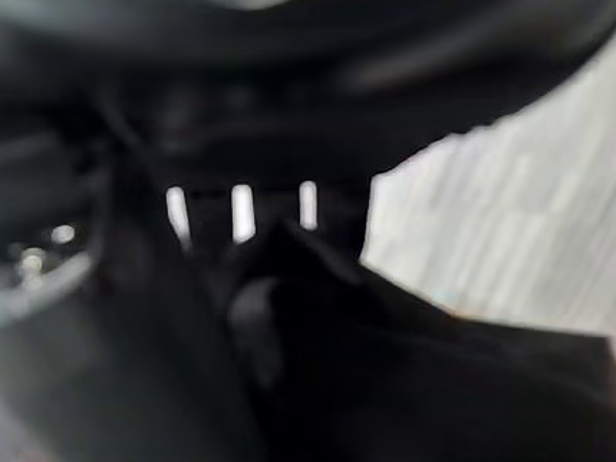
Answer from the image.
Tell me the distance between the camera and the surface at <407, 395>.
[a] 11.1 centimeters
[b] 22.8 centimeters
[a]
Estimate depth: the surface at <65, 253>.
[a] 3.8 centimeters
[b] 6.7 centimeters
[b]
Which is closest to the camera between the surface at <493, 386> and the surface at <17, 296>?
[a] the surface at <17, 296>
[b] the surface at <493, 386>
[a]
Quick one: the surface at <256, 300> or the surface at <432, 88>, which is farther out from the camera?
[a] the surface at <432, 88>
[b] the surface at <256, 300>
[b]
Tell me how far into the scene the surface at <45, 83> sits, measured from the camera.
[a] 6.1 centimeters
[b] 3.2 centimeters
[a]
